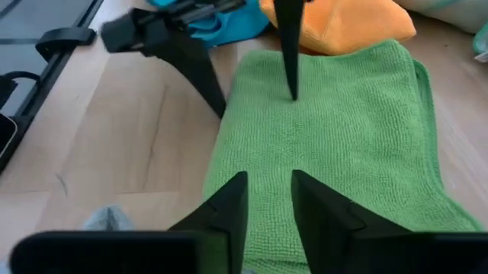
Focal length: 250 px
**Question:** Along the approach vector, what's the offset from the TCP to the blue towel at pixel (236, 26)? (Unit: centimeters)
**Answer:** 21.4 cm

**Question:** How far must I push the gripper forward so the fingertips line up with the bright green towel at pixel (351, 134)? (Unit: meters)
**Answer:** 0.082 m

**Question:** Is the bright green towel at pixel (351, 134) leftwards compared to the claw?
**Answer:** no

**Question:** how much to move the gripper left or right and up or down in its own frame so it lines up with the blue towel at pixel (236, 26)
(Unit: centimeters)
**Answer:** left 2.1 cm / up 7.7 cm

